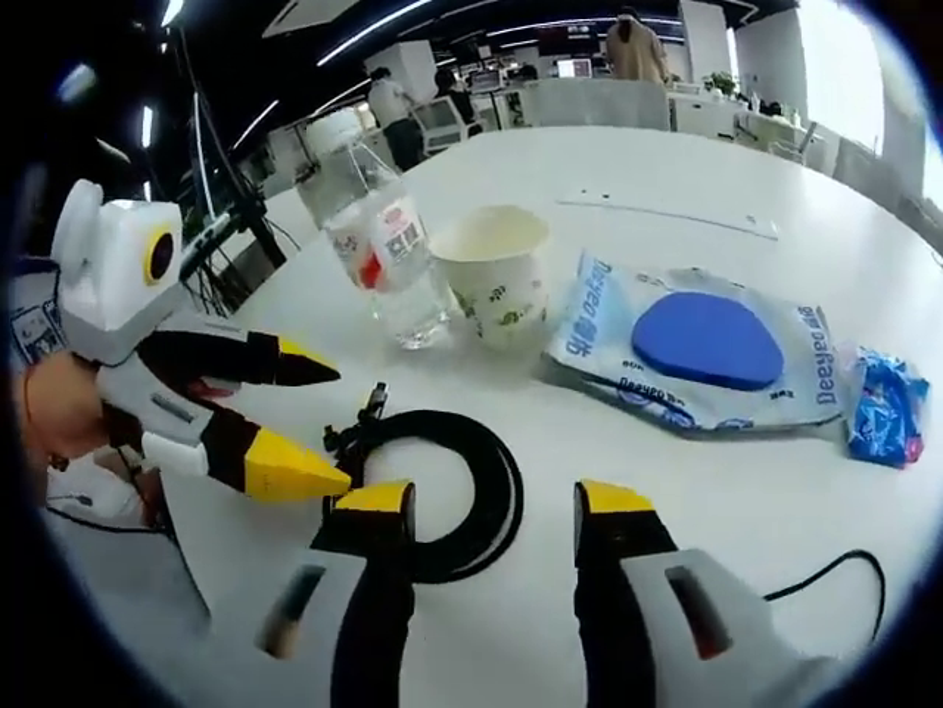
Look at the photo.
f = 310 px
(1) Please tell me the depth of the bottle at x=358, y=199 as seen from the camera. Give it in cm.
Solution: I'd estimate 15.1 cm.
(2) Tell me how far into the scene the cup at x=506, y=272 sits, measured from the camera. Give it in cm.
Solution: It's 15.6 cm away.
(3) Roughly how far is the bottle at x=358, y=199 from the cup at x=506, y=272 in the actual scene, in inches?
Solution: My estimate is 3.7 in.
